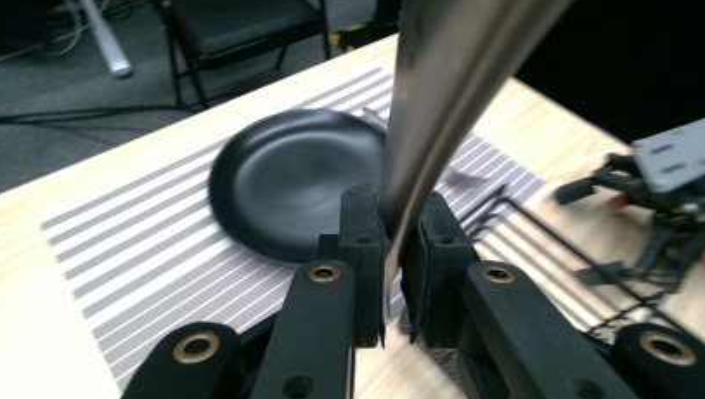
Does point (253, 25) lie beyond 63in of the camera?
No.
How much distance separates the camera from point (215, 205)? Round it. Reply in plain English.
Point (215, 205) lies at roughly 14in from the camera.
Need the closer of point (319, 271) and point (636, 229) to the camera. Reply in plain English.
Of point (319, 271) and point (636, 229), the lower depth value goes to point (319, 271).
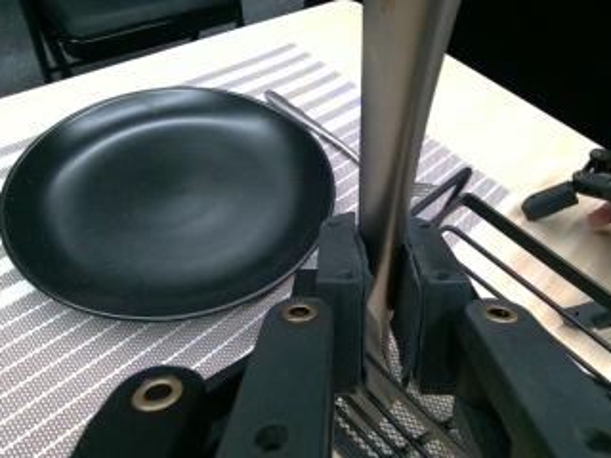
Does point (83, 147) lie beyond 30in of the camera?
No.
How much distance separates the camera from point (264, 42)? Round it. Reply in plain English.
Point (264, 42) lies at roughly 18in from the camera.
Need the closer of point (31, 218) and point (442, 405) to the camera. Reply in plain English.
Of point (31, 218) and point (442, 405), the lower depth value goes to point (442, 405).
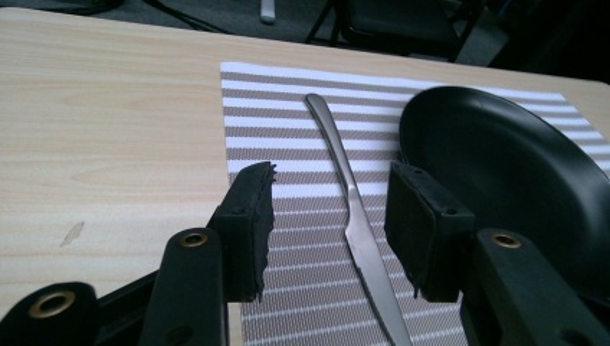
Does point (308, 105) lie beyond 6in of the camera?
Yes.
How much distance separates the camera from the plate at pixel (518, 166)? Round it. Reply in plain English.
The plate at pixel (518, 166) lies at roughly 12in from the camera.
Need the closer of point (97, 227) and point (321, 48) to the camera. Reply in plain English.
Of point (97, 227) and point (321, 48), the lower depth value goes to point (97, 227).
